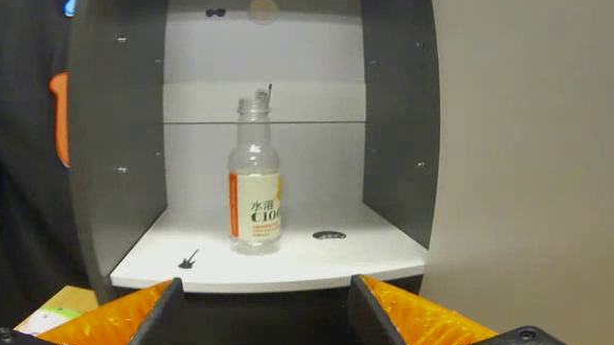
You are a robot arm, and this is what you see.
depth check: point (108, 240) vs point (525, 93), which is farther -> point (108, 240)
Find the distance between the open dark cabinet located at (112, 102) and the camera. If it isn't there, say 'skip'. -> roughly 299mm
At which pixel can you see the white shelf, and how far away, in mm? If it isn't there, say 'skip'. -> (280, 263), 346mm
What's the depth to point (448, 19)? -> roughly 276mm
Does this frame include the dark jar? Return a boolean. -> false
